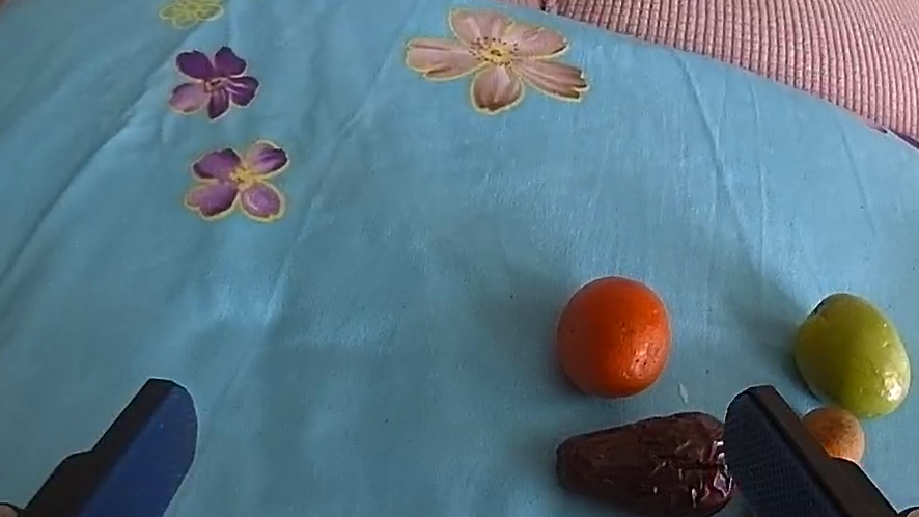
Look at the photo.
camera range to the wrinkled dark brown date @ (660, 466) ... 6 inches
